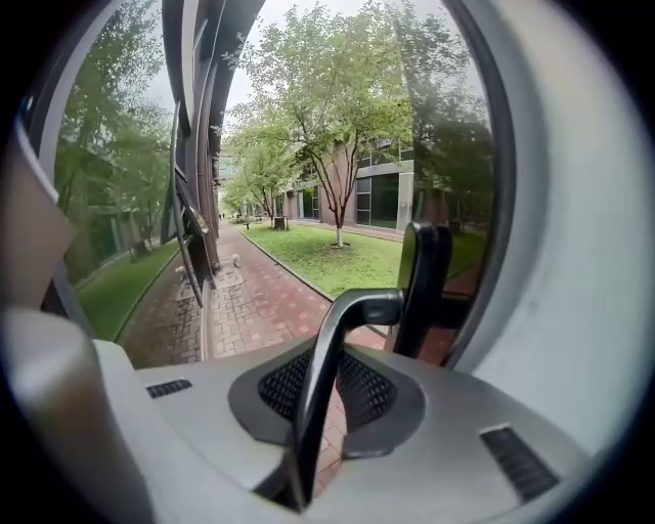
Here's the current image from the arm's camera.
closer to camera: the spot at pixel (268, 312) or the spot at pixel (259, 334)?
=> spot at pixel (259, 334)
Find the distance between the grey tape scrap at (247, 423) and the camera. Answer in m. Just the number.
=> not in the image
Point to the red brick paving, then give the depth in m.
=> (255, 296), 2.13m
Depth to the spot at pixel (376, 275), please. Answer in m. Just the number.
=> 2.59
